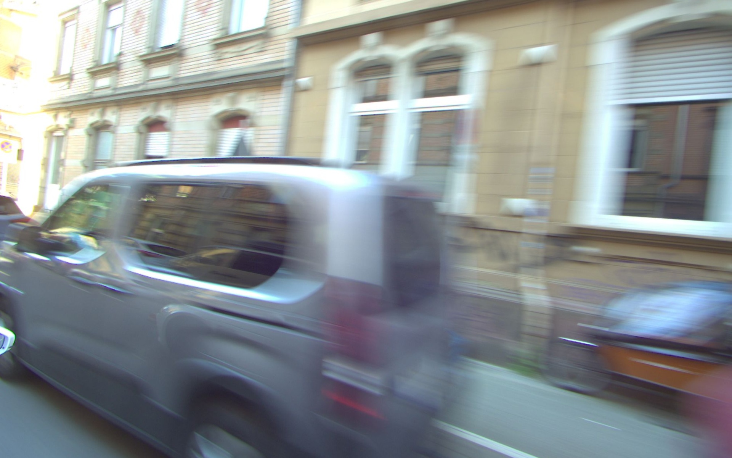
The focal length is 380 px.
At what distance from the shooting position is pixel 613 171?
4.53m

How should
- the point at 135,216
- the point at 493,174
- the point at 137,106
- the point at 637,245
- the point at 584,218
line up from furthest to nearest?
1. the point at 137,106
2. the point at 493,174
3. the point at 584,218
4. the point at 637,245
5. the point at 135,216

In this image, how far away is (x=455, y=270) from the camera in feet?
8.31

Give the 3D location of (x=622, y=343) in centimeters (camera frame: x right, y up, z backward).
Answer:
(242, -95, -357)

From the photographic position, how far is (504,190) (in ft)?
15.6

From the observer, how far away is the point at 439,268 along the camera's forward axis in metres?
2.25

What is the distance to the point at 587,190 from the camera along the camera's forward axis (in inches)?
174

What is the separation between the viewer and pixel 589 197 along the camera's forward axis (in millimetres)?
4419

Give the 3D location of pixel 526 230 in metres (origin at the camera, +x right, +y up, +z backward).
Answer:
(1.94, 0.10, -4.59)

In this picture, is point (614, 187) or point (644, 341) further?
point (614, 187)

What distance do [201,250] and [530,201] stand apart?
12.8 ft

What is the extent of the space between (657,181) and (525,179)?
19.8 feet

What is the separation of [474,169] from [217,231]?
12.6 ft

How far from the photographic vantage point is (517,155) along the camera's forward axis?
15.4ft

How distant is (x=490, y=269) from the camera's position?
4778mm

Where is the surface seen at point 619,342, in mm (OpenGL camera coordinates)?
(2374, -936, -3549)

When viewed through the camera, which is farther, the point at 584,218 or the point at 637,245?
the point at 584,218

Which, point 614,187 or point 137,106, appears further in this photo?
point 137,106

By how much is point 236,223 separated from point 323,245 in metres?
0.63

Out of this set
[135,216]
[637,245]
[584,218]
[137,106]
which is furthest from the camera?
[137,106]

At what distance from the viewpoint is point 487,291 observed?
4714 millimetres

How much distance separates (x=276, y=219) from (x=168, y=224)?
141 cm

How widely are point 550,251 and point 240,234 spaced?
13.1 ft
